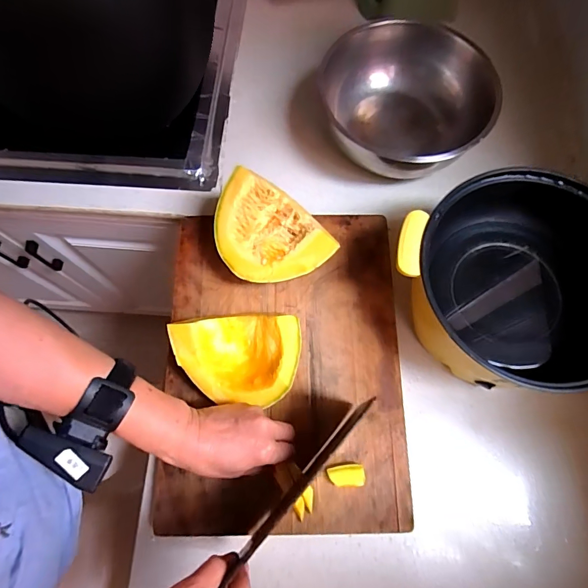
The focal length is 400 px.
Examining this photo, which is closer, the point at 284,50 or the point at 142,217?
the point at 142,217

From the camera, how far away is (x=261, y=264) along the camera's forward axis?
45.7 centimetres

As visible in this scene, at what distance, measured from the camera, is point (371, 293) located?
49.3 cm

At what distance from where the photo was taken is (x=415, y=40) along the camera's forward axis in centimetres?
55.5

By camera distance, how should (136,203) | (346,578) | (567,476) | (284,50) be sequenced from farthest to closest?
(284,50), (136,203), (567,476), (346,578)

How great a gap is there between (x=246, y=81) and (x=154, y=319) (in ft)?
2.501

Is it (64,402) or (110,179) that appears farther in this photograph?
(110,179)

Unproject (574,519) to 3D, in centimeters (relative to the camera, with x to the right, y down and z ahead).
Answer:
(31.5, 25.3, 45.1)

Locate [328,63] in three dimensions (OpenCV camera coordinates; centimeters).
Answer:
(4.9, -32.5, 56.6)

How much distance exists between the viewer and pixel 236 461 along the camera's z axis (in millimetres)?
356

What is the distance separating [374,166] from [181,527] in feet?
1.585

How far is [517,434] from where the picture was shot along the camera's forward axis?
475mm

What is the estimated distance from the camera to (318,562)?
1.400 feet

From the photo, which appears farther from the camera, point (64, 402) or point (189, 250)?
point (189, 250)

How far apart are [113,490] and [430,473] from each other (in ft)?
1.487

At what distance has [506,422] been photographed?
0.477 m

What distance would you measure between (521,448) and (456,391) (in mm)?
98

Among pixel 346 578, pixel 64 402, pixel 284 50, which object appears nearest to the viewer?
pixel 64 402

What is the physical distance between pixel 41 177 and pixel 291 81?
1.286 feet

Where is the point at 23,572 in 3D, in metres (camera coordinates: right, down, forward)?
(-0.204, 0.210, 0.303)

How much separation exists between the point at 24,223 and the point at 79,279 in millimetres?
274

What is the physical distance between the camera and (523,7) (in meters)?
0.738

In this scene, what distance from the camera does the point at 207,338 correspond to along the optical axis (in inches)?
17.28
